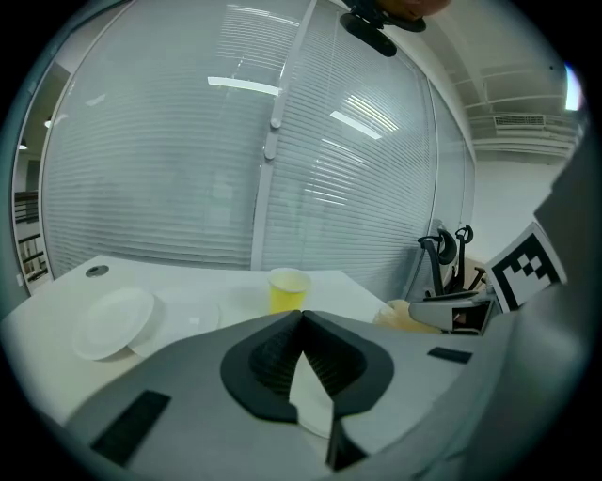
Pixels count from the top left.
Looking at this photo, is the spot at x=226, y=116 farther from the camera than the spot at x=397, y=337? Return a boolean. Answer: True
What's the distance from my viewpoint to the spot at x=425, y=266? Answer: Approx. 84.0 centimetres.
Judging from the image, how far is the spot at x=339, y=136 from the spot at x=364, y=353? Answer: Approx. 56.8 centimetres.
